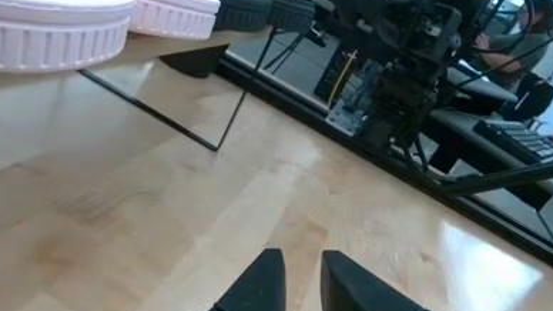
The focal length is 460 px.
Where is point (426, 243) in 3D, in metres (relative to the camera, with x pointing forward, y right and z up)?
(0.556, 0.182, -0.107)

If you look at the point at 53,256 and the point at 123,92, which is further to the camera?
the point at 123,92

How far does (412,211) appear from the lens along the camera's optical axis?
0.624 metres

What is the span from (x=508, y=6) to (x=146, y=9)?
0.607m

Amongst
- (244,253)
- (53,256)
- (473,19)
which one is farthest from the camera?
(473,19)

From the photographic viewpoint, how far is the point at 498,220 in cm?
72.4

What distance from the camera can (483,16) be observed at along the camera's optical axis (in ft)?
2.037

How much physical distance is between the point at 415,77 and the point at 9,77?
0.609 m

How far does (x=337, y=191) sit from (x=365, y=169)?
0.141 m

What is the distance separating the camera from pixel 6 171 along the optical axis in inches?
12.84

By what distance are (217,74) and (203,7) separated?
0.524 meters

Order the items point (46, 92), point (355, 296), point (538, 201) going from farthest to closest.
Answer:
point (538, 201) → point (46, 92) → point (355, 296)

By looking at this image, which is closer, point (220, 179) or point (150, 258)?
point (150, 258)

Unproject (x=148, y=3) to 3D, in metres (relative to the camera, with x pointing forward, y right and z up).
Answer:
(0.196, -0.053, 0.063)

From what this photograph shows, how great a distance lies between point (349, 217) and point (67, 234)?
0.309 meters

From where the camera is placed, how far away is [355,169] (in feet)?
2.195

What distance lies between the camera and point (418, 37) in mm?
540

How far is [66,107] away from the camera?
0.443m

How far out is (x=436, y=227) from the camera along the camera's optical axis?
2.015 ft

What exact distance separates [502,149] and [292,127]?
592 mm

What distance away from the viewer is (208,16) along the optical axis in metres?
0.235

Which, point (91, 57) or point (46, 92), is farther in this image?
point (46, 92)

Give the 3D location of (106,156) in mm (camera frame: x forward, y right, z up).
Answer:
(400, -149, -1)
